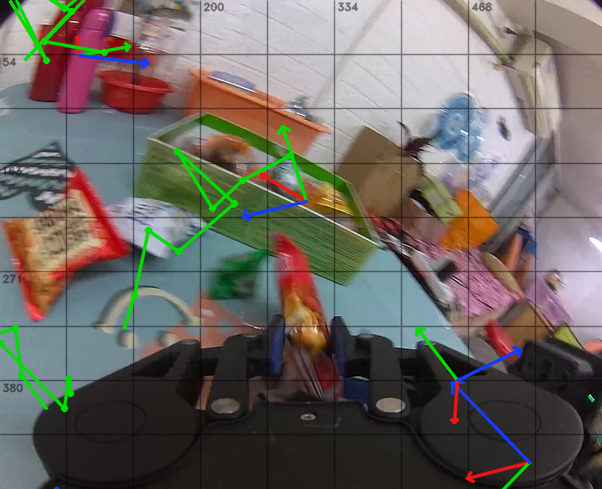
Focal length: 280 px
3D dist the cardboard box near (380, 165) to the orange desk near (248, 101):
53.8 cm
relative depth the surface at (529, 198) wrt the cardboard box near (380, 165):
131.2 cm
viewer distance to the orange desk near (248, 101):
43.0 cm
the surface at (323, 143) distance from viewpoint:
87.5 cm
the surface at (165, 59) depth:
45.6 cm
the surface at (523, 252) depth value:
242.3 cm
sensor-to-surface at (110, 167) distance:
26.9 cm
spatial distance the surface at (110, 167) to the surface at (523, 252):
338.3 cm
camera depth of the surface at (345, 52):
65.9 cm
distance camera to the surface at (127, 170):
28.4 cm
